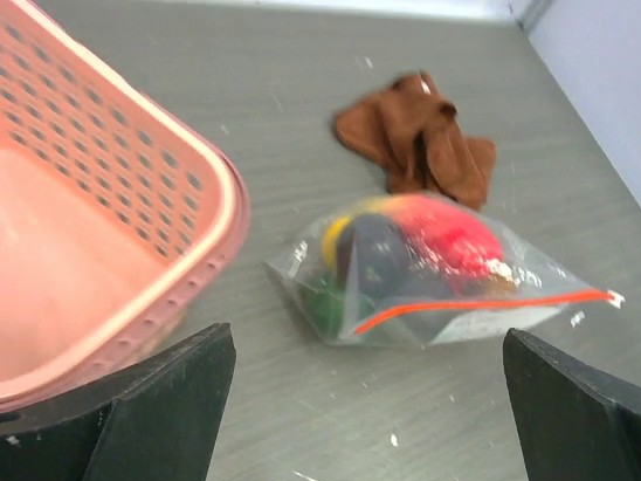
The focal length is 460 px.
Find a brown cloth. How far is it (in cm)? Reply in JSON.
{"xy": [404, 128], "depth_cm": 53.8}
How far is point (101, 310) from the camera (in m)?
0.375
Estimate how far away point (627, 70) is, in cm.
78.4
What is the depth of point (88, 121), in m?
0.326
